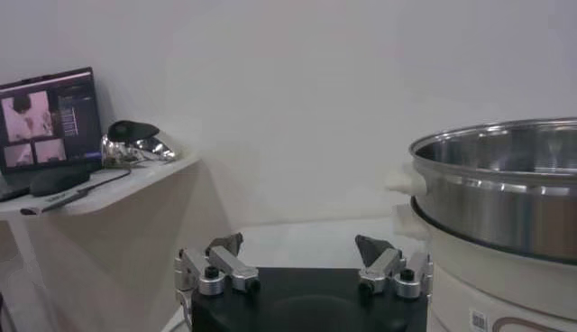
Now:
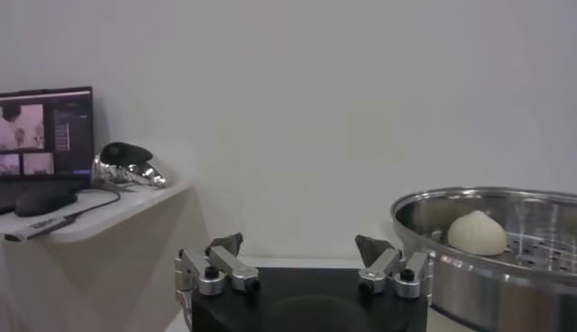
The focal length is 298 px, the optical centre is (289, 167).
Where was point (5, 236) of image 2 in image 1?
[21, 211]
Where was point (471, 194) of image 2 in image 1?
[496, 130]
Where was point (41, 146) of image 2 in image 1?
[51, 133]
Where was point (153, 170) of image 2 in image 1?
[162, 145]
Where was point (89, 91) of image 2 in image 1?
[90, 72]
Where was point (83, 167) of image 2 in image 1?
[93, 150]
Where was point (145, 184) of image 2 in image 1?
[155, 159]
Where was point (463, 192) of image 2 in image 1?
[488, 129]
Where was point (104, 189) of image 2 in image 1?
[115, 167]
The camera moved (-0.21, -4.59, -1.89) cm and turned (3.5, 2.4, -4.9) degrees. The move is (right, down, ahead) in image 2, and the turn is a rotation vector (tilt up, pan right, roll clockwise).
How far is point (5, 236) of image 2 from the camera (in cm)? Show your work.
Same point in image 1: (21, 211)
Lens distortion: small
With the camera's turn undone = (21, 211) rotated by (-3.5, -2.4, 4.9) degrees = (-9, 207)
Parallax in y = 207 - 236 = -29 px
Pixels from centre = 207 - 167 = 40 px
Depth = (focal length · move down - pixels from centre · move ahead) / parallax = (298 · (-4.59) - 40 · (-1.89)) / (-29) = (-1367.82 - (-75.6)) / (-29) = -1292.22 / (-29) = 44.6 cm
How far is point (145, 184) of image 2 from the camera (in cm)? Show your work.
Same point in image 1: (155, 159)
Lens distortion: small
With the camera's turn undone = (155, 159) rotated by (-3.5, -2.4, 4.9) degrees = (140, 165)
Parallax in y = 165 - 184 = -19 px
Pixels from centre = 165 - 167 = -2 px
Depth = (focal length · move down - pixels from centre · move ahead) / parallax = (298 · (-4.59) - (-2) · (-1.89)) / (-19) = (-1367.82 - 3.78) / (-19) = -1371.6 / (-19) = 72.2 cm
